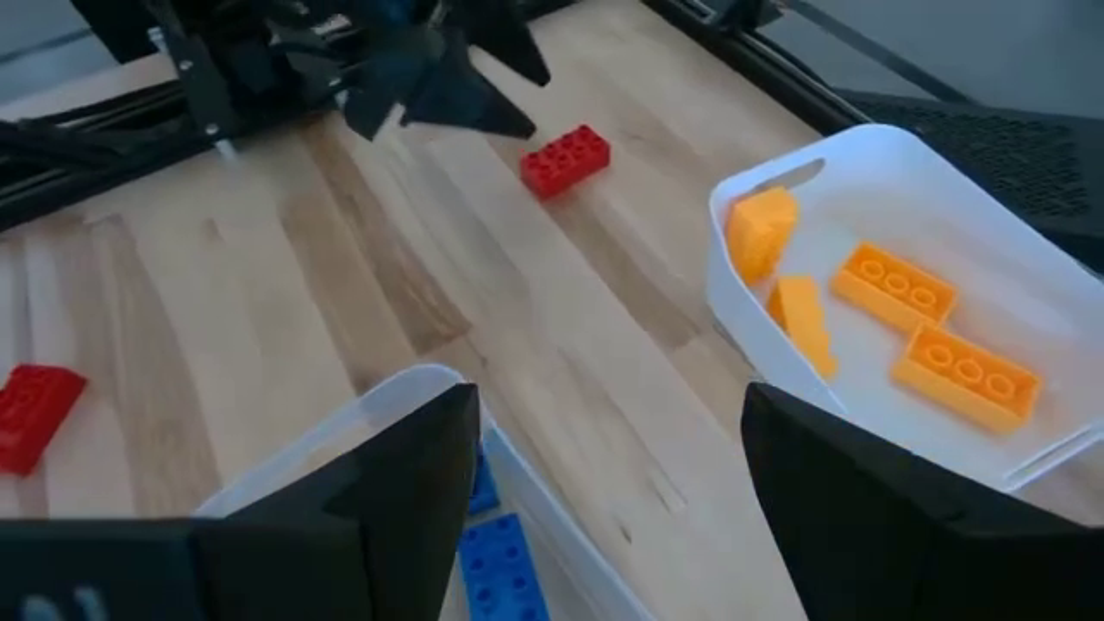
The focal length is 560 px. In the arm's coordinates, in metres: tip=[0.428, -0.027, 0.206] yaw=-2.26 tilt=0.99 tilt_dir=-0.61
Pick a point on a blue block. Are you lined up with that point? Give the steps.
Blue block: at (495, 563)
Spot straight below the gripper: (624, 590)
Offset right in the picture: about -0.058 m
Offset up in the picture: about 0.006 m
Picture right, in the arm's axes = (cos(yaw), sin(yaw)) = (cos(-2.26), sin(-2.26)) = (-0.636, -0.772)
Picture up, in the arm's axes = (-sin(yaw), cos(yaw)) = (0.772, -0.636)
Move = offset right * picture right + offset up * picture up = -0.058 * (-0.636, -0.772) + 0.006 * (0.772, -0.636) = (0.042, 0.041) m
New position = tip + move = (0.428, -0.027) + (0.042, 0.041) = (0.470, 0.014) m
Length of the move = sqrt(0.042^2 + 0.041^2) = 0.059 m
Lined up (within 0.02 m)? 0.059 >= 0.02, so no
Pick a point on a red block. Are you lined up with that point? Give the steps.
Red block: at (573, 156)
Spot straight below the gripper: (624, 590)
Offset right in the picture: about -0.021 m
Offset up in the picture: about 0.293 m
Picture right, in the arm's axes = (cos(yaw), sin(yaw)) = (cos(-2.26), sin(-2.26)) = (-0.636, -0.772)
Picture up, in the arm's axes = (-sin(yaw), cos(yaw)) = (0.772, -0.636)
Move = offset right * picture right + offset up * picture up = -0.021 * (-0.636, -0.772) + 0.293 * (0.772, -0.636) = (0.240, -0.170) m
New position = tip + move = (0.428, -0.027) + (0.240, -0.170) = (0.668, -0.197) m
Length of the move = sqrt(0.240^2 + (-0.170)^2) = 0.294 m
Lined up (within 0.02 m)? 0.294 >= 0.02, so no
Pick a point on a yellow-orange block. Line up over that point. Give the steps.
Yellow-orange block: at (949, 370)
Spot straight below the gripper: (624, 590)
Offset right in the picture: about 0.184 m
Offset up in the picture: about 0.104 m
Picture right, in the arm's axes = (cos(yaw), sin(yaw)) = (cos(-2.26), sin(-2.26)) = (-0.636, -0.772)
Picture up, in the arm's axes = (-sin(yaw), cos(yaw)) = (0.772, -0.636)
Move = offset right * picture right + offset up * picture up = 0.184 * (-0.636, -0.772) + 0.104 * (0.772, -0.636) = (-0.037, -0.208) m
New position = tip + move = (0.428, -0.027) + (-0.037, -0.208) = (0.391, -0.235) m
Length of the move = sqrt((-0.037)^2 + (-0.208)^2) = 0.211 m
Lined up to begin with (within 0.02 m)? 0.211 >= 0.02, so no
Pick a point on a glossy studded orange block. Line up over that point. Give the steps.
Glossy studded orange block: at (761, 223)
Spot straight below the gripper: (624, 590)
Offset right in the picture: about 0.088 m
Offset up in the picture: about 0.176 m
Picture right, in the arm's axes = (cos(yaw), sin(yaw)) = (cos(-2.26), sin(-2.26)) = (-0.636, -0.772)
Picture up, in the arm's axes = (-sin(yaw), cos(yaw)) = (0.772, -0.636)
Move = offset right * picture right + offset up * picture up = 0.088 * (-0.636, -0.772) + 0.176 * (0.772, -0.636) = (0.080, -0.180) m
New position = tip + move = (0.428, -0.027) + (0.080, -0.180) = (0.508, -0.207) m
Length of the move = sqrt(0.080^2 + (-0.180)^2) = 0.197 m
Lined up to begin with (within 0.02 m)? 0.197 >= 0.02, so no
